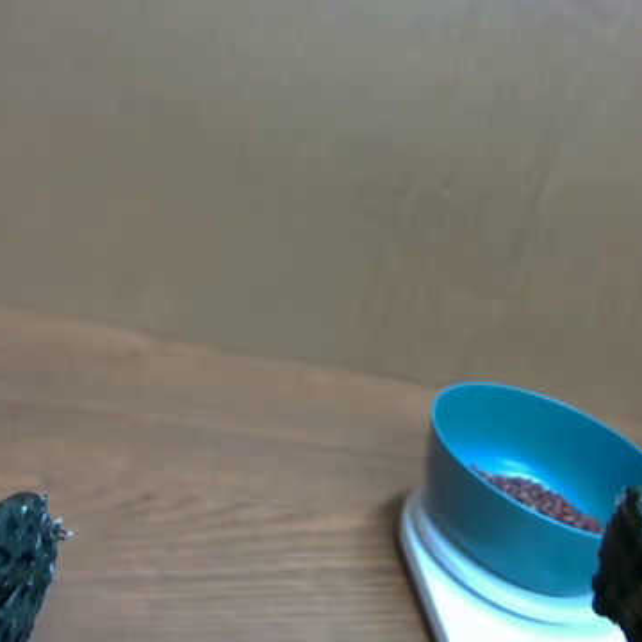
In the direction the gripper is pointing, how far off is the blue bowl at (514,509)? [cm] Number only. 16.9
sideways offset the blue bowl at (514,509) vs gripper
[cm] Number only. Use signs: + is left. -9.7
